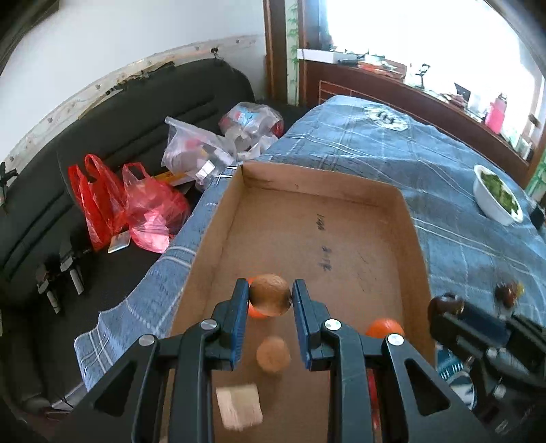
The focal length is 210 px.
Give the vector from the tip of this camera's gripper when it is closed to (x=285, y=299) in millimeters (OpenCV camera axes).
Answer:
(9, 5, -14)

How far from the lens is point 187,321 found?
5.74 inches

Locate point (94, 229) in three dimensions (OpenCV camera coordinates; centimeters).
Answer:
(-66.1, -0.3, 58.6)

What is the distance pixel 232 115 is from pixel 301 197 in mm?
704

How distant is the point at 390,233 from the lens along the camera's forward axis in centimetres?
22.4

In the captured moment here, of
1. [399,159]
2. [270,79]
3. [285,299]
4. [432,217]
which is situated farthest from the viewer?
[270,79]

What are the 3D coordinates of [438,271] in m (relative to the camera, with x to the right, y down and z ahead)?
(0.202, 0.049, 0.191)

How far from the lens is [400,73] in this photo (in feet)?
1.94

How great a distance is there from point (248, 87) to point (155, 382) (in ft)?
4.20

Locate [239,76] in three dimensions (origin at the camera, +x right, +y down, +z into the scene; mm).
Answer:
(-170, -829, 904)

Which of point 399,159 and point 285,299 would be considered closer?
point 285,299

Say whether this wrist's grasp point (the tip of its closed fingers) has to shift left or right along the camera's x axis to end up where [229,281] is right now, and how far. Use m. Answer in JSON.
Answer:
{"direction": "left", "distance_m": 0.038}

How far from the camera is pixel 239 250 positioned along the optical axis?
0.21 m

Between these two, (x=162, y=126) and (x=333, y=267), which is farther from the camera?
(x=162, y=126)

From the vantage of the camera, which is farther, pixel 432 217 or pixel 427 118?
pixel 427 118

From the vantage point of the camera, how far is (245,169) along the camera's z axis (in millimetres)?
247

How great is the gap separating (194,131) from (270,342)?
708 millimetres

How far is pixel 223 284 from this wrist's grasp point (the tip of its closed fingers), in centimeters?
7.3

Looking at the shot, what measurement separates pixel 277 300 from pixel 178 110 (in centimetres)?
99.3

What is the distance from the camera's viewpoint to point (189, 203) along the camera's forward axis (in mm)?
677

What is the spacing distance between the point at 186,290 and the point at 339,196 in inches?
8.05

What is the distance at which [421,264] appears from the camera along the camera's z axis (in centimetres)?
16.6

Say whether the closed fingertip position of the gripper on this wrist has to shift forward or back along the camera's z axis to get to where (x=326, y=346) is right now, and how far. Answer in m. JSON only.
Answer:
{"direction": "back", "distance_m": 0.059}

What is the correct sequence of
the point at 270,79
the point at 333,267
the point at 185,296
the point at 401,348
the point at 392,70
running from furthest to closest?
1. the point at 270,79
2. the point at 392,70
3. the point at 333,267
4. the point at 185,296
5. the point at 401,348

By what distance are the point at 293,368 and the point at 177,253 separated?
6.22 inches

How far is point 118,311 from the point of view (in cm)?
18.3

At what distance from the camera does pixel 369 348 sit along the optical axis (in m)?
0.07
